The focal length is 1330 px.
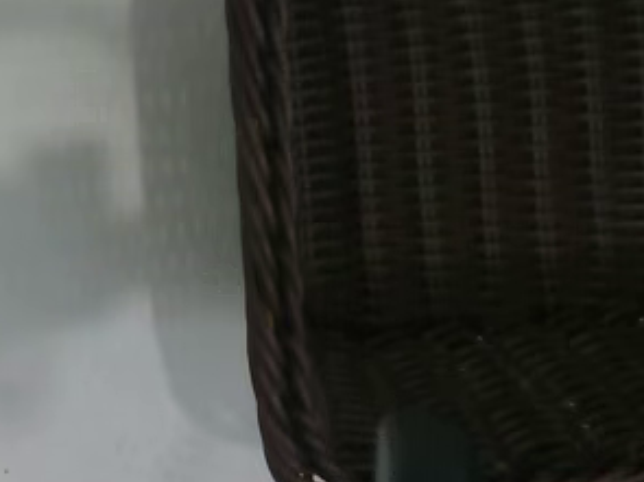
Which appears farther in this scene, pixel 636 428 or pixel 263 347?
pixel 636 428

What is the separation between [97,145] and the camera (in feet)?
1.454

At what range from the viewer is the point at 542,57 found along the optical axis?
46.6 centimetres

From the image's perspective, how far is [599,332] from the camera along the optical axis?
0.466m

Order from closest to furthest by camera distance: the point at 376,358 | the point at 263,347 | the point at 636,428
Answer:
the point at 263,347
the point at 636,428
the point at 376,358

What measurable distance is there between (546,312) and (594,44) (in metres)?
0.094

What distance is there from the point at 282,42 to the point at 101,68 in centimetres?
11.9

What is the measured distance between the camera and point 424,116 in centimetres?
45.8

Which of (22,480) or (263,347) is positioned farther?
(22,480)

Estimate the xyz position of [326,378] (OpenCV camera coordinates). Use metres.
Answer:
(0.001, 0.043, 0.423)

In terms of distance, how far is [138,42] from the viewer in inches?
17.51

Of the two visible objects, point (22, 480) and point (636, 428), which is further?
point (22, 480)

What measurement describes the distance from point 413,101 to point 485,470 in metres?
0.136

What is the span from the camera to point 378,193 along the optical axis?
455 millimetres

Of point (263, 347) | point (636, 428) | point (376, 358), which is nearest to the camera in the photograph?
point (263, 347)

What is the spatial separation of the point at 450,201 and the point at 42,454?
16.3 cm

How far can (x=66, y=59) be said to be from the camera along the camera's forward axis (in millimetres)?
438

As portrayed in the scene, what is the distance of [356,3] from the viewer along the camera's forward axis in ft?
1.476

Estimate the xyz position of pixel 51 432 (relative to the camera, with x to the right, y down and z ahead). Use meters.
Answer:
(-0.091, 0.065, 0.447)

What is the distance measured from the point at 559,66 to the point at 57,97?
17.2 centimetres

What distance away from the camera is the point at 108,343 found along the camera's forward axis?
45.0cm

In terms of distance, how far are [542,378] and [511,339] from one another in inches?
1.13

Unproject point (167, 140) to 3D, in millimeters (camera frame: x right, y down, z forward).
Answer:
(-52, -34, 451)
